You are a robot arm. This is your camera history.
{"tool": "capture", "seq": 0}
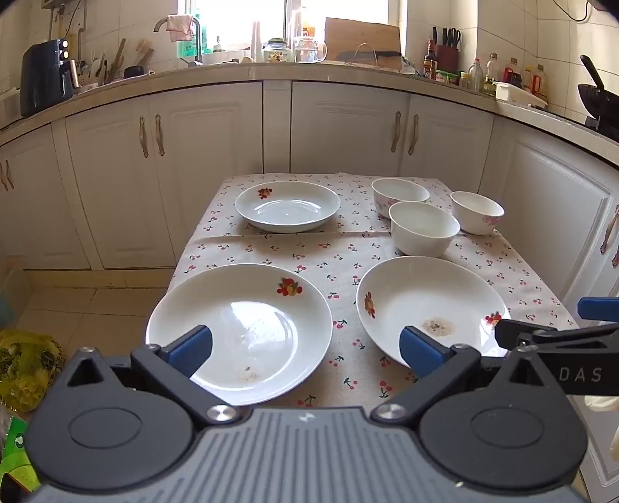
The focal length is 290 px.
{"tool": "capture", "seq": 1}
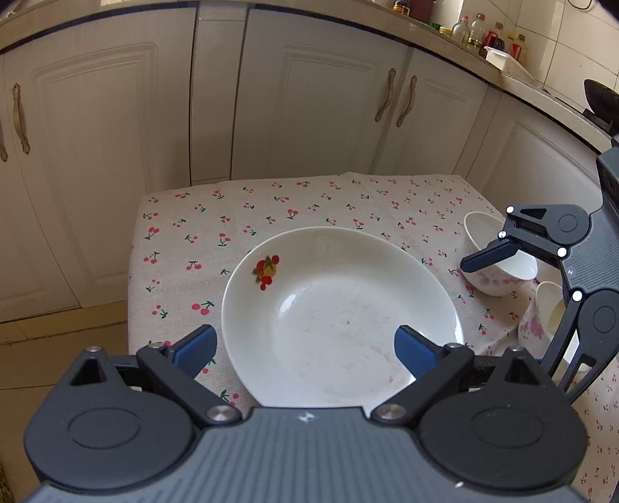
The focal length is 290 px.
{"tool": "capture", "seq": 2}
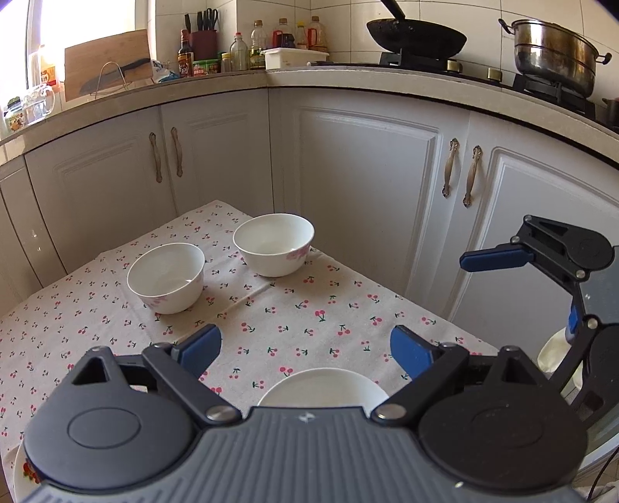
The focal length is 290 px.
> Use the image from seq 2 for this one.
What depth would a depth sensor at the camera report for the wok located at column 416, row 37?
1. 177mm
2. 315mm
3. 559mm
3
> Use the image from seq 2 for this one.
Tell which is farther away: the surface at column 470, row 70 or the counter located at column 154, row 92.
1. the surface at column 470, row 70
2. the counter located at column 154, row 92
1
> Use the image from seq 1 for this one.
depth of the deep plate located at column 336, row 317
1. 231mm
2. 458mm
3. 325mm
1
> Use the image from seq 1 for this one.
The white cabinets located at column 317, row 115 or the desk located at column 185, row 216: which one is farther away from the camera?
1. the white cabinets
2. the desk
1
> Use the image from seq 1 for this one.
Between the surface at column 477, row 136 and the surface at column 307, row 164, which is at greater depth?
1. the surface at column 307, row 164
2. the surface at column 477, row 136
2
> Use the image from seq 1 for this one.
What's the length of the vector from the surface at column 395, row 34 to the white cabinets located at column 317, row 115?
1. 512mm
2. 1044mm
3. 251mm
3
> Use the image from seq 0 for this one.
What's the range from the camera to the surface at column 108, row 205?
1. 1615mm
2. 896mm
2
